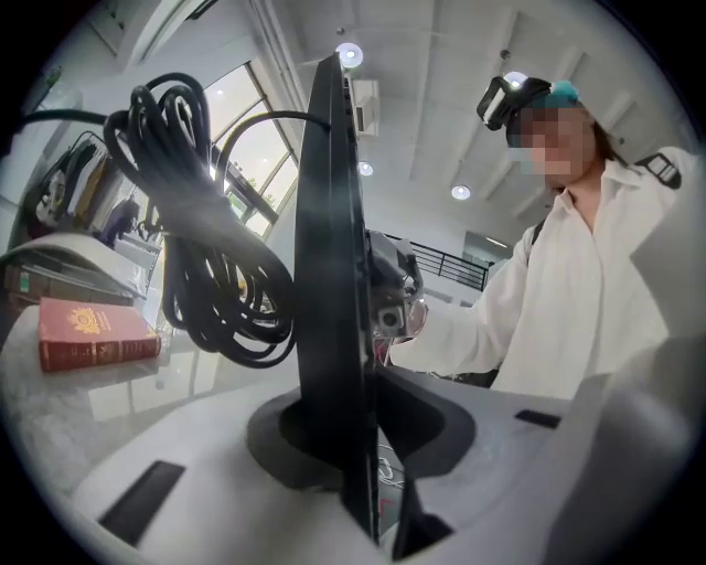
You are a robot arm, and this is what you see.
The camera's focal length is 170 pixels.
The actual distance between point column 290, row 161 and point column 426, row 196 is close to 468 cm.
Point column 278, row 203 lies at a distance from point column 255, row 192 of about 97 cm.
A straight line from point column 278, row 185 to point column 254, row 208 would be 105 cm long.
In this image, the depth of point column 382, row 141 is roughly 407 cm.
